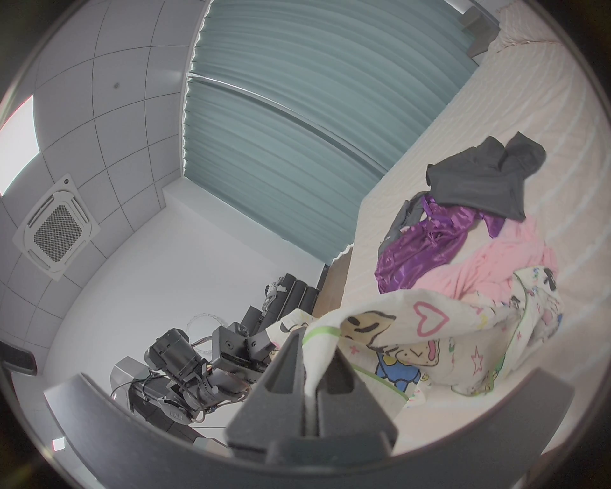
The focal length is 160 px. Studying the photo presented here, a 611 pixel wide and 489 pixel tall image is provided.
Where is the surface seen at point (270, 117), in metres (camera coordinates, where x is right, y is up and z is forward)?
(-0.344, 1.251, 1.355)

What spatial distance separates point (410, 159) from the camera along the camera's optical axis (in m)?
0.83

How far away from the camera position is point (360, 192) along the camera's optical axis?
162.2 cm

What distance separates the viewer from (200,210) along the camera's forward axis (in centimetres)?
214.4

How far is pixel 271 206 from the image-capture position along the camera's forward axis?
2.16m

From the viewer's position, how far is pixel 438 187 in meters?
0.36

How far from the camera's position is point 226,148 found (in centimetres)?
173.1

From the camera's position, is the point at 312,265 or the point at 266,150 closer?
the point at 266,150

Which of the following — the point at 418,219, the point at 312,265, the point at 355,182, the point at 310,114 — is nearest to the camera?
the point at 418,219

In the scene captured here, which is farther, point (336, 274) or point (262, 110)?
point (336, 274)

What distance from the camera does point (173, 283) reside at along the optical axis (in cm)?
180.7

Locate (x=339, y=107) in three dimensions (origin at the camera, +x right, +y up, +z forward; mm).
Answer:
(289, 1165, 1128)

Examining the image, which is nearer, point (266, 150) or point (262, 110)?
point (262, 110)

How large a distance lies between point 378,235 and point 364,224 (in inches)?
10.72

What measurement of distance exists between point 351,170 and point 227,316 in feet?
7.38

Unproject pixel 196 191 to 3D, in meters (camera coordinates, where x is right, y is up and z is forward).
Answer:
(-1.736, 0.846, 2.262)

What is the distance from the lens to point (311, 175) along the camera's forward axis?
66.36 inches

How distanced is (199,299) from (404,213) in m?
2.35

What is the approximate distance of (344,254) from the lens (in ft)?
7.69

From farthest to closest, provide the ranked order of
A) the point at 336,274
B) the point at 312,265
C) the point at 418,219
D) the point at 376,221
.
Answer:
the point at 312,265, the point at 336,274, the point at 376,221, the point at 418,219

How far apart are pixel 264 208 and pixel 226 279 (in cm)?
113.5

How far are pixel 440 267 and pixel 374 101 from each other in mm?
1423

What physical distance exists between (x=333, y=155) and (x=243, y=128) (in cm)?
102.8
